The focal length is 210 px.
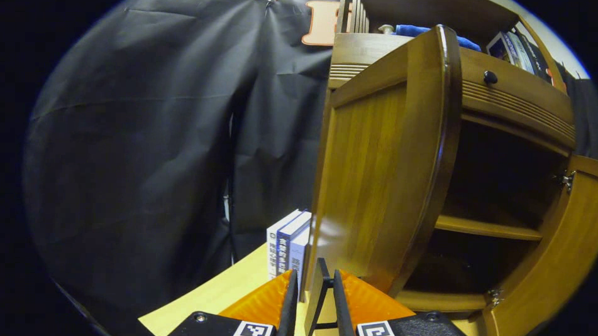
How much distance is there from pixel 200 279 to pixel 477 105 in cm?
107.4

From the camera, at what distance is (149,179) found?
0.456 meters

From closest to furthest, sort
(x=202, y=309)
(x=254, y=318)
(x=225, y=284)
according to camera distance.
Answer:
(x=254, y=318), (x=202, y=309), (x=225, y=284)

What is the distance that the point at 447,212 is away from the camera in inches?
11.29

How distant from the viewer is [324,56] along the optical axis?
650 millimetres

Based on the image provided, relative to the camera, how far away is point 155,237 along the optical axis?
0.489m

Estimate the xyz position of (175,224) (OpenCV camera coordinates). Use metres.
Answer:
(-0.411, 0.201, 0.549)

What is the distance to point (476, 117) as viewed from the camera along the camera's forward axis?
216 millimetres

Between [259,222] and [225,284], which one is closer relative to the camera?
[225,284]

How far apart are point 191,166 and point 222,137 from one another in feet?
0.476

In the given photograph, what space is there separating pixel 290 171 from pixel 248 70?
47.0cm

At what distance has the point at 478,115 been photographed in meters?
0.212

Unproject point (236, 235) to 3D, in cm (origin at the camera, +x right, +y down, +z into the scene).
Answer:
(-26.9, 31.9, 77.6)

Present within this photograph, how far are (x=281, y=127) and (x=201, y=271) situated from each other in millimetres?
752

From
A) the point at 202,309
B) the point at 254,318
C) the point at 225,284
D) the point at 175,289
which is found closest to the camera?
the point at 254,318

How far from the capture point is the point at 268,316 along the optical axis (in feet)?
0.228

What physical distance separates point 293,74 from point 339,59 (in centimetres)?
43.4

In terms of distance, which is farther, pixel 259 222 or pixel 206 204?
pixel 259 222

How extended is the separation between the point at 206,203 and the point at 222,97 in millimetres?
411

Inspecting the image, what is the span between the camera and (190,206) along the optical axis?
58.6 cm

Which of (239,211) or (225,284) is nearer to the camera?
(225,284)

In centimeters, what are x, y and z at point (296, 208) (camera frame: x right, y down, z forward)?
(-1.2, 18.9, 80.4)

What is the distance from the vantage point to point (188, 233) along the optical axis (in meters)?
0.601
